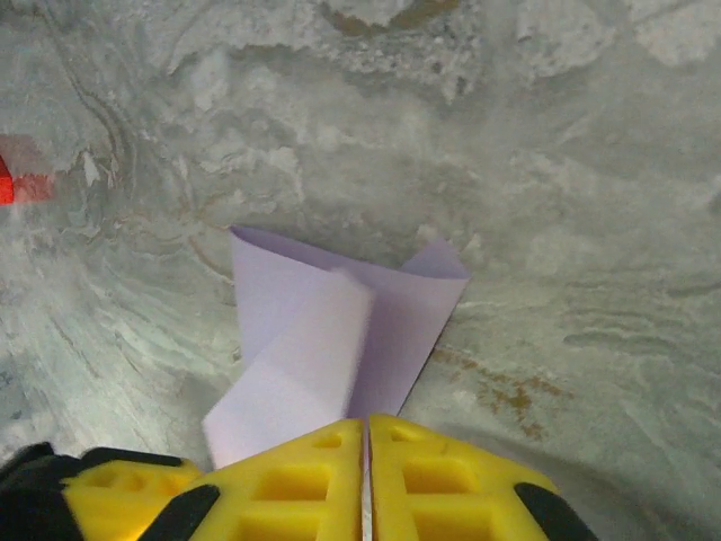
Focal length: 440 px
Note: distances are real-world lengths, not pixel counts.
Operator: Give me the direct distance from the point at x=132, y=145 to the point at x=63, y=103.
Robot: approximately 0.087 metres
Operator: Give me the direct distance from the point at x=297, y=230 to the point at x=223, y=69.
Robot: approximately 0.056 metres
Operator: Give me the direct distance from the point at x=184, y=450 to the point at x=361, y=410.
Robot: approximately 0.166 metres
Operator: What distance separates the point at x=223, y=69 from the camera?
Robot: approximately 0.134 metres
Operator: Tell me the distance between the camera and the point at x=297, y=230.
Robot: approximately 0.128 metres
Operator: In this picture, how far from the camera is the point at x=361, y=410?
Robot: approximately 0.112 metres
